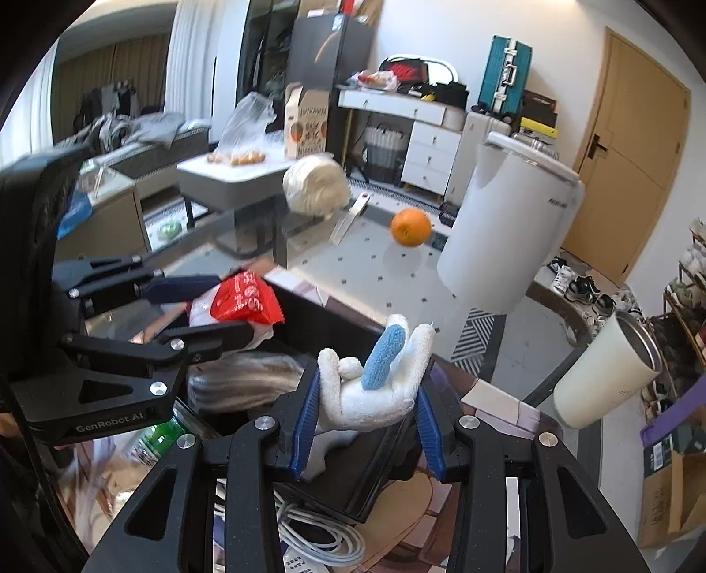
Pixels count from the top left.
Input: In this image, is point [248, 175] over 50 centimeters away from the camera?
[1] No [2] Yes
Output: [2]
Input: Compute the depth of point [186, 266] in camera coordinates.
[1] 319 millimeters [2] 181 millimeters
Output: [1]
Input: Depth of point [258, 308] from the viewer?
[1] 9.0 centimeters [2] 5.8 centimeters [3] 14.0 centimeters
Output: [3]
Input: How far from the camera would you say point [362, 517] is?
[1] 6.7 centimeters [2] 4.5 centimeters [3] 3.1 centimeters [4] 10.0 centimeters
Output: [4]
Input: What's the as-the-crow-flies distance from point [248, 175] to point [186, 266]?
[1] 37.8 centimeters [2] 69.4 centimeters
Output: [2]
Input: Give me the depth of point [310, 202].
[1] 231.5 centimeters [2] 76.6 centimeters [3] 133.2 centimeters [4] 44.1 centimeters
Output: [4]
